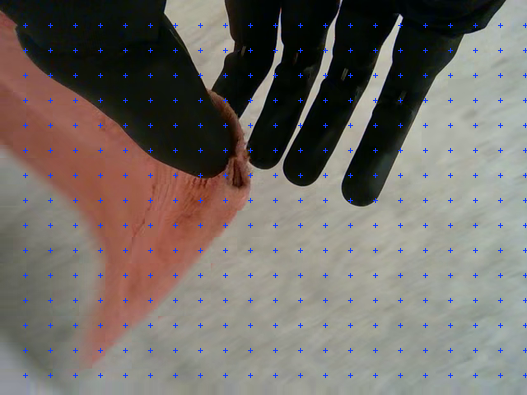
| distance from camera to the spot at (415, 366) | 53 centimetres |
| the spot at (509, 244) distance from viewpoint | 55 centimetres |
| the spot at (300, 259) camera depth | 55 centimetres |
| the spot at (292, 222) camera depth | 56 centimetres |
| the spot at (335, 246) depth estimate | 55 centimetres |
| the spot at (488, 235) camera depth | 55 centimetres |
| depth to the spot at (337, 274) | 55 centimetres |
